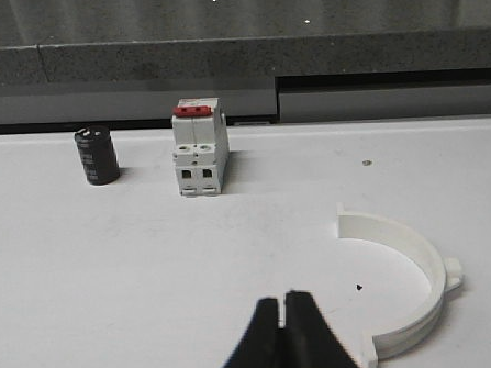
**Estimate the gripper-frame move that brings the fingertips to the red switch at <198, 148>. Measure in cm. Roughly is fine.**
left by 7 centimeters, down by 6 centimeters, forward by 33 centimeters

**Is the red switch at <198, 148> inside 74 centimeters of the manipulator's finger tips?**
yes

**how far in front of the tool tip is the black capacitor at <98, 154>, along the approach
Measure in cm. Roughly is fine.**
36 centimeters

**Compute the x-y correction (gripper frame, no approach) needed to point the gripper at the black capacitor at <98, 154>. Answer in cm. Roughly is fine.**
left by 16 centimeters, down by 7 centimeters

